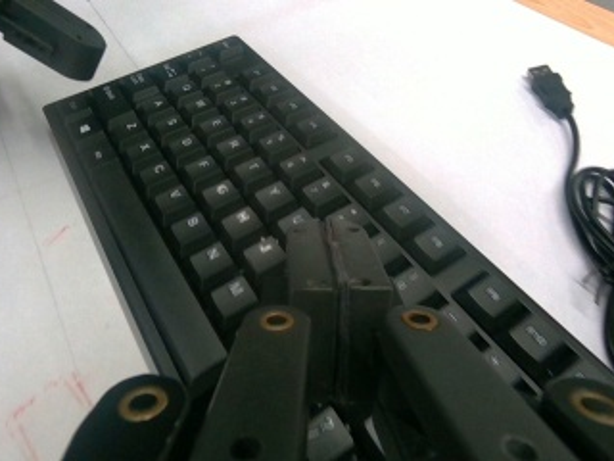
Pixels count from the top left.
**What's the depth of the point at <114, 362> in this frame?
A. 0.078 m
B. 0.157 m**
B. 0.157 m

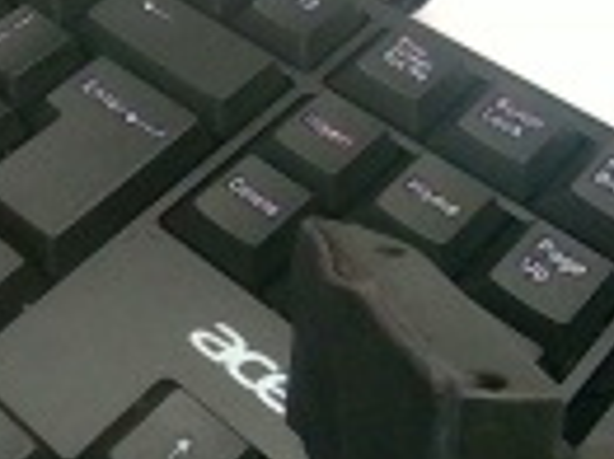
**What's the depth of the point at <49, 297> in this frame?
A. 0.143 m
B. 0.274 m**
A. 0.143 m

